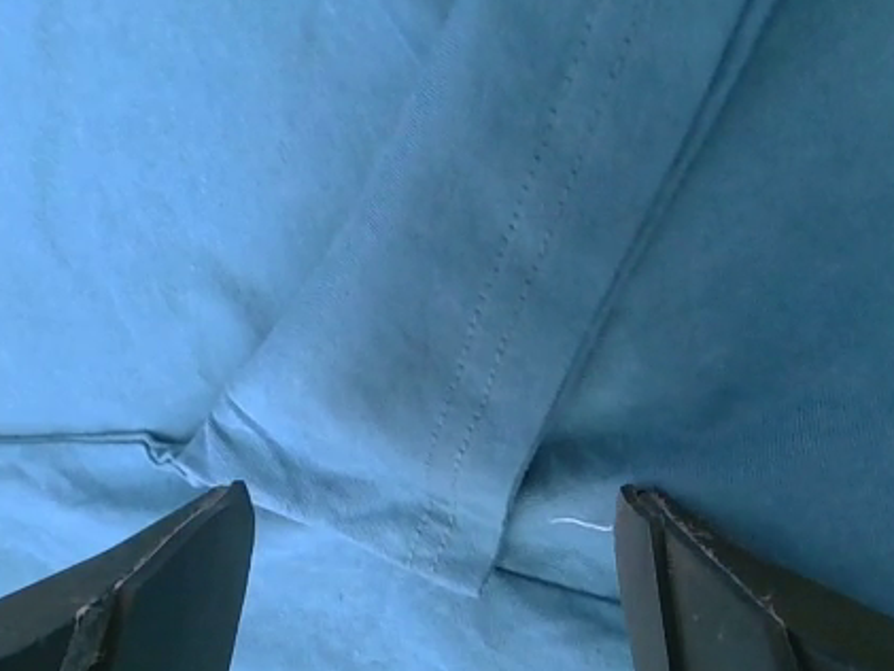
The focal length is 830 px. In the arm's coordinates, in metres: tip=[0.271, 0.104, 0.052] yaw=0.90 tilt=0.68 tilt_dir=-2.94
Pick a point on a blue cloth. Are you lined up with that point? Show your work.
Blue cloth: at (434, 217)
Spot straight below the gripper: (495, 453)
Offset right in the picture ≈ -0.015 m
Offset up in the picture ≈ 0.046 m
Picture right, in the arm's axes = (cos(yaw), sin(yaw)) = (cos(0.90), sin(0.90)) = (0.622, 0.783)
Picture up, in the arm's axes = (-sin(yaw), cos(yaw)) = (-0.783, 0.622)
Move = offset right × picture right + offset up × picture up = -0.015 × (0.622, 0.783) + 0.046 × (-0.783, 0.622) = (-0.045, 0.017) m
Target = tip + move = (0.271, 0.104) + (-0.045, 0.017) = (0.226, 0.121) m
Distance to move = √((-0.045)² + 0.017²) = 0.048 m
Lined up (within 0.02 m)? 0.048 ≥ 0.02, so no
